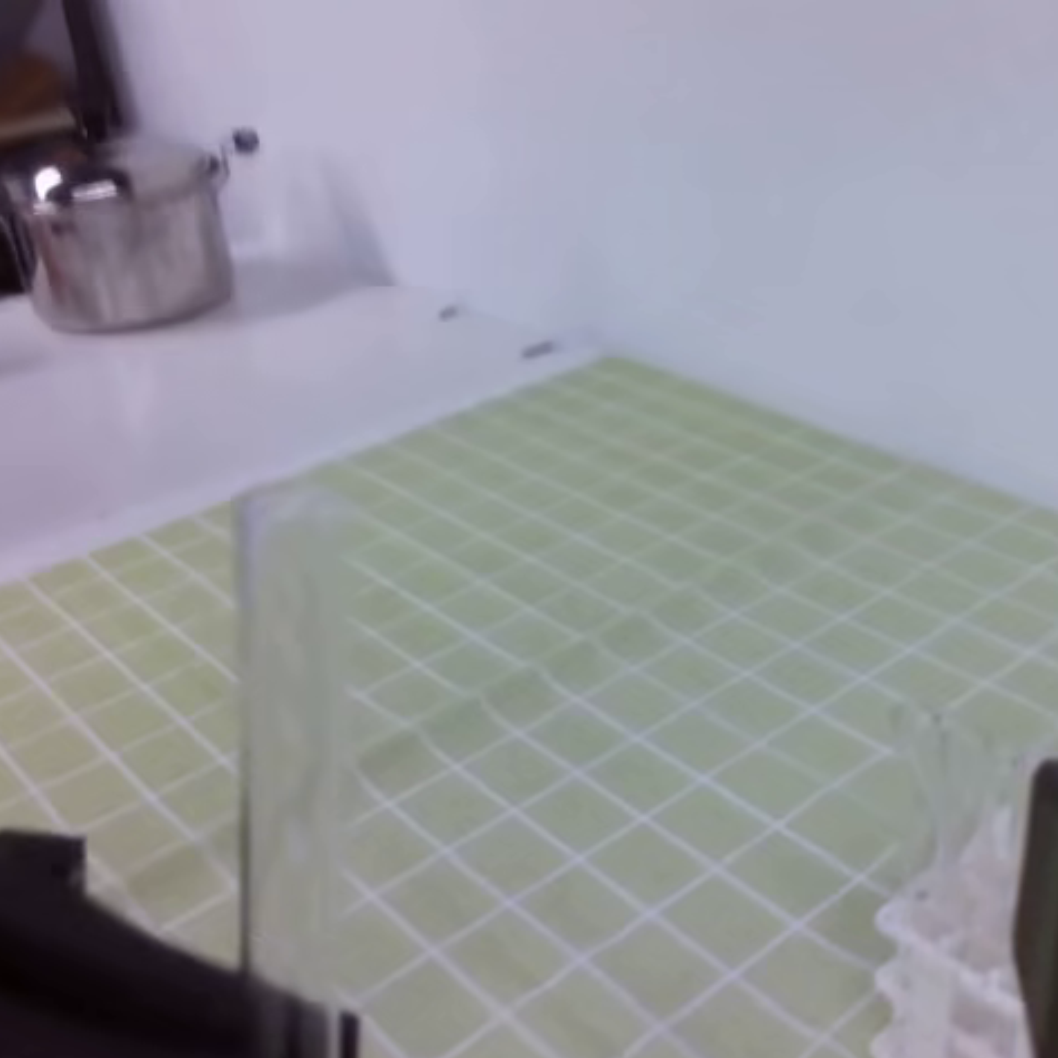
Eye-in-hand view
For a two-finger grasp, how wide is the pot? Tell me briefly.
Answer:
About 0.19 m, judging by the image.
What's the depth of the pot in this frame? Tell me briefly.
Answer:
Maybe 1.26 m.
